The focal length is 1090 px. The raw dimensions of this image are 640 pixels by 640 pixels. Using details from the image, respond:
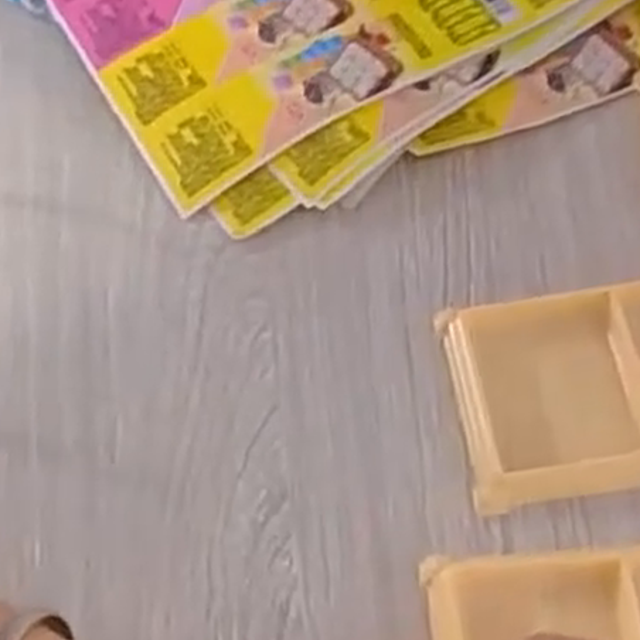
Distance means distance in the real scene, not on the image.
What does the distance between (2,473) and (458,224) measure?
19.9 centimetres

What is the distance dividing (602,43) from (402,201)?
123mm

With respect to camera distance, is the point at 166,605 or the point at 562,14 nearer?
the point at 166,605

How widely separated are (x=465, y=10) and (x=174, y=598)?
27.9 cm

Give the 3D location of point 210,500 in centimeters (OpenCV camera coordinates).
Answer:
(-3.9, 6.4, 38.3)

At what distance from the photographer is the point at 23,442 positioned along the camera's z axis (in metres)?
0.400

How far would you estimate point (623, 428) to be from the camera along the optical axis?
0.384 metres

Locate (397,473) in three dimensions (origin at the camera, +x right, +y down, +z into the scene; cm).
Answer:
(2.7, 5.4, 38.2)

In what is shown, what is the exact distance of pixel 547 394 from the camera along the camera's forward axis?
1.276 ft

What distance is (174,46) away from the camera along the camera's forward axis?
1.519 ft

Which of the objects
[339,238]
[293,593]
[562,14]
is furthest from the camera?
[562,14]

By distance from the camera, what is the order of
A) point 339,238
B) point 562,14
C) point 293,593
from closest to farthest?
point 293,593 < point 339,238 < point 562,14

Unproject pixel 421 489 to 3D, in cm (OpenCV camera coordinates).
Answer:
(3.5, 5.9, 38.0)

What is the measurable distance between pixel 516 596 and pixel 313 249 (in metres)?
0.155

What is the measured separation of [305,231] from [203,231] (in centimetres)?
4.2

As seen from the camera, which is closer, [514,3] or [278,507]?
[278,507]

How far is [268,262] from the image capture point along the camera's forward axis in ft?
1.406

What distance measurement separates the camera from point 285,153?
441mm

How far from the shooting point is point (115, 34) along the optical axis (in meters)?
0.490

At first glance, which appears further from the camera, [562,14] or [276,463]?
[562,14]

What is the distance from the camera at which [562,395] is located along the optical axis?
0.389 m

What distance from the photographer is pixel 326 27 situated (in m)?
0.473

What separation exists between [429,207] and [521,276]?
46 millimetres
